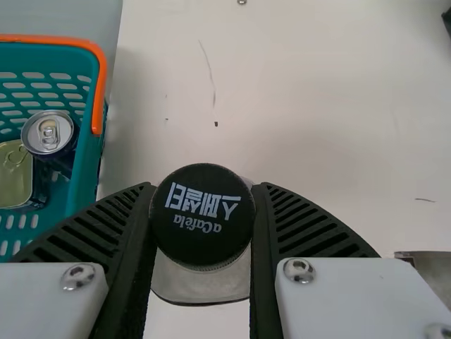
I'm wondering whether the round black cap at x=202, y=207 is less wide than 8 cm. Yep
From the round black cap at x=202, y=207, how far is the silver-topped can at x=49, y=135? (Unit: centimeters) Approx. 27.3 cm
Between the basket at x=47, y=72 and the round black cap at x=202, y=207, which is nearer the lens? The round black cap
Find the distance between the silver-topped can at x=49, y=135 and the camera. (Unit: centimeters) Approx. 29.7 cm
